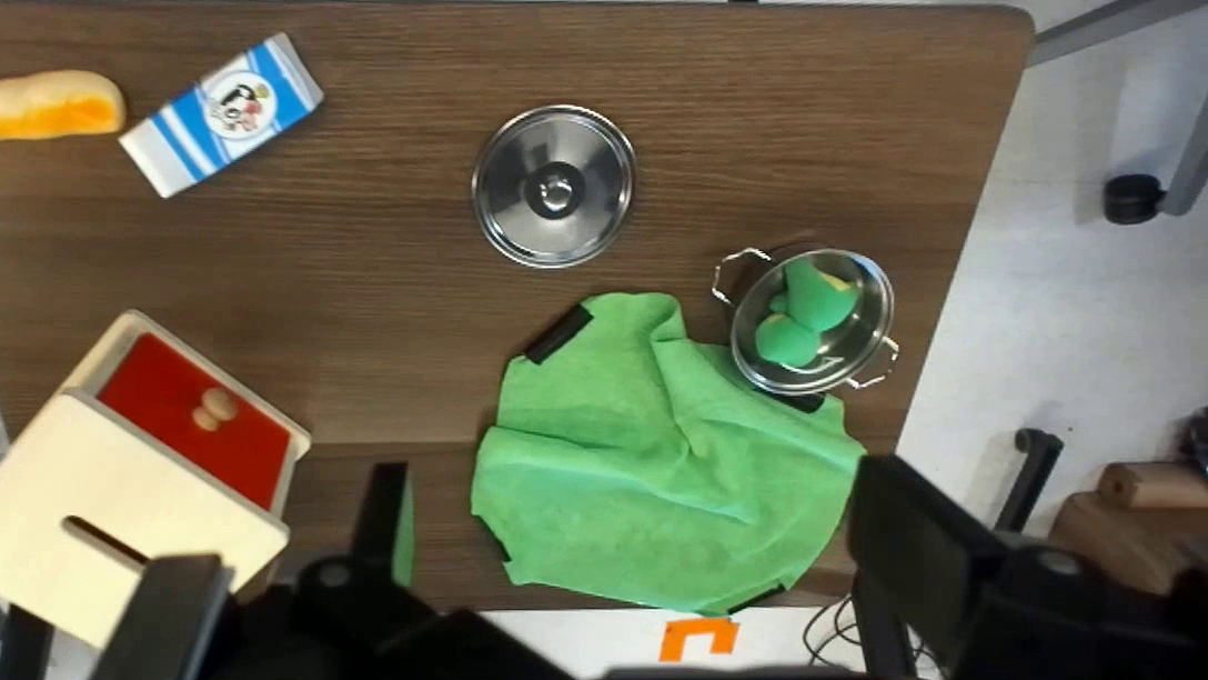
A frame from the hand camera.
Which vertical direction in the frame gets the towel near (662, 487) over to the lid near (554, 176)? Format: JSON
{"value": "up"}

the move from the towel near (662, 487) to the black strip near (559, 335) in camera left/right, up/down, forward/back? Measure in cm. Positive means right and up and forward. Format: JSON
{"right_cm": -7.9, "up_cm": 10.5, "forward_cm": -5.8}

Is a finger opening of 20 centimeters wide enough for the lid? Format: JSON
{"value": true}

